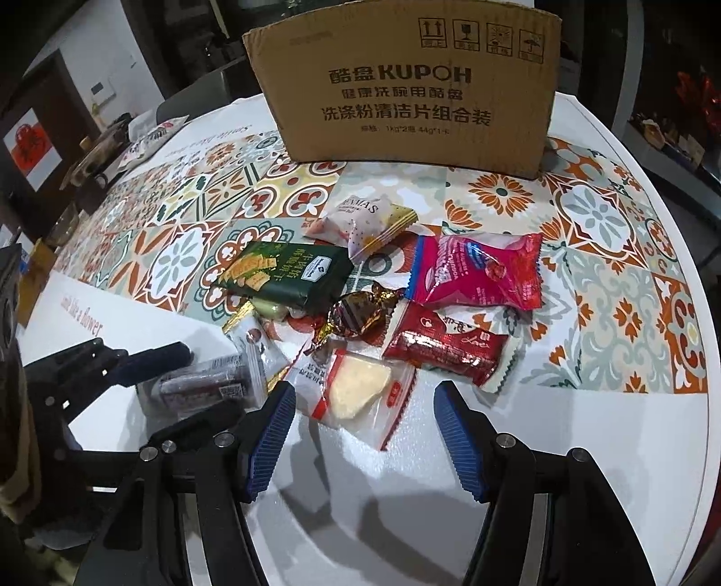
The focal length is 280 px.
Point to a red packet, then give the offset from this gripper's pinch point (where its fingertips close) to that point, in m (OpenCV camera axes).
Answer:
[444,345], offset (0.034, -0.021, -0.010)

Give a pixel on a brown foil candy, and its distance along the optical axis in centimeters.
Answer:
(356, 313), 13.5 centimeters

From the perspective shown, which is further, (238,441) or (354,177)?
(354,177)

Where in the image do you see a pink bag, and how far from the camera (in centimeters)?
[478, 271], 13.0 centimeters

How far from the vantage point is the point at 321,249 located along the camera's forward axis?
162 millimetres

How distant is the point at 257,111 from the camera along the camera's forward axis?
0.406 metres

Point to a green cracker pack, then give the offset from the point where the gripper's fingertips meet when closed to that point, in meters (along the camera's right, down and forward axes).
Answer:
(284, 275), offset (-0.046, -0.056, 0.021)

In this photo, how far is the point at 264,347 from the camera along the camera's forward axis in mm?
147

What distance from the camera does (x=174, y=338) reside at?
0.561 feet

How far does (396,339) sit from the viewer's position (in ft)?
0.420

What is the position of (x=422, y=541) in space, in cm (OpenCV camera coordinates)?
(2.6, 10.6, 9.3)

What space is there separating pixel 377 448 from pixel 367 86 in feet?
0.761

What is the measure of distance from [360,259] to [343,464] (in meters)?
0.110

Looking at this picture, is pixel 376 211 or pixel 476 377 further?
pixel 376 211

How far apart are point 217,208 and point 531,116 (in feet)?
0.945

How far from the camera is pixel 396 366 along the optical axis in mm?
128

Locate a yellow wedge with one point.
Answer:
(358,392)

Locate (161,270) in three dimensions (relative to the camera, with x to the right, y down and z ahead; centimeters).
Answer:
(-19.6, -3.9, 21.3)

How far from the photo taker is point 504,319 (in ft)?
0.452

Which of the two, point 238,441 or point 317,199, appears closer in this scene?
point 238,441

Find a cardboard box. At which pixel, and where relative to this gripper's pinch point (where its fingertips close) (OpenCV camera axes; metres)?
[415, 95], offset (0.035, -0.191, 0.025)

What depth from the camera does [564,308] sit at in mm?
133

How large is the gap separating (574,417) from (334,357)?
13.0 cm
